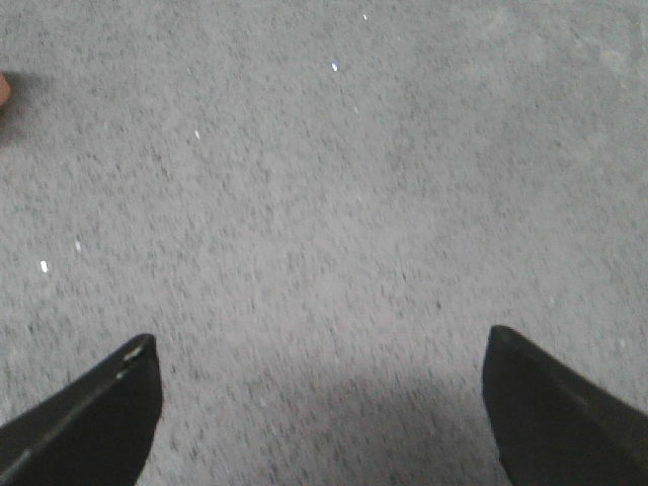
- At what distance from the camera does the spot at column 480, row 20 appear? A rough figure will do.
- ~18 inches
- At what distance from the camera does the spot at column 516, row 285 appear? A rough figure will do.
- ~13 inches
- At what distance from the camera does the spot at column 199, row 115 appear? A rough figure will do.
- ~14 inches
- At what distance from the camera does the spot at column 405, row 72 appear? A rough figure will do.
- ~16 inches
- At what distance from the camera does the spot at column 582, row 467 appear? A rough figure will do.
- ~3 inches
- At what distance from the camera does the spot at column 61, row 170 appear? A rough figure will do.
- ~13 inches
